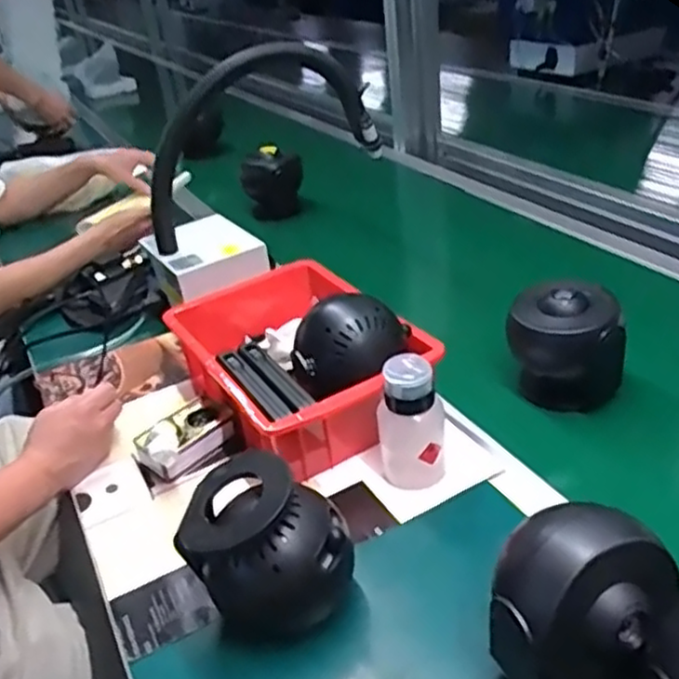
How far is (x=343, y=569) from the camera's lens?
0.534 meters

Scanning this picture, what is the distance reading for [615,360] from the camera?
0.698 metres

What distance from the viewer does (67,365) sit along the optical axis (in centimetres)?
88.0

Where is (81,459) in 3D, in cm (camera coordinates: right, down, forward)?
(-25.2, 11.7, 69.8)

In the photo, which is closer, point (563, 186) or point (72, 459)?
point (72, 459)

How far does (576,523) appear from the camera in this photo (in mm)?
442

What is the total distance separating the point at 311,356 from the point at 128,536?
23.8 cm

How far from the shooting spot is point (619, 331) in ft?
2.244

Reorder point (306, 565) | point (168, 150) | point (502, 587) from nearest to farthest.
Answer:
point (502, 587) → point (306, 565) → point (168, 150)

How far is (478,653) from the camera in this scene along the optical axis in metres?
0.513

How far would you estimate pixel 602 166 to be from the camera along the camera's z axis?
1654 millimetres

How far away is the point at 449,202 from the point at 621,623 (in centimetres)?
102.9

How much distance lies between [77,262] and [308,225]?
411 mm

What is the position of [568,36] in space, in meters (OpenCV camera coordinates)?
(0.504, -0.665, 1.568)

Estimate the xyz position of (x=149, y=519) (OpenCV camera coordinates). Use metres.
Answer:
(-0.181, 0.172, 0.680)

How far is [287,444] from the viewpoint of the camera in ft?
2.200

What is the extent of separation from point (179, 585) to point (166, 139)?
1.625 feet

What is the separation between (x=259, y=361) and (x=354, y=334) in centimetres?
11.8

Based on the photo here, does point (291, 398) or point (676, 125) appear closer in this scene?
point (291, 398)

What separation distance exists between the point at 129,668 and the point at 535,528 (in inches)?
12.73

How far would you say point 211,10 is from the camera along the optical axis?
252.2cm

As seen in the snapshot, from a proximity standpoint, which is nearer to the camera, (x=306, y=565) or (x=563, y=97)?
(x=306, y=565)

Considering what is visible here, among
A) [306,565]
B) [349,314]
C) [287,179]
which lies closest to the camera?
[306,565]
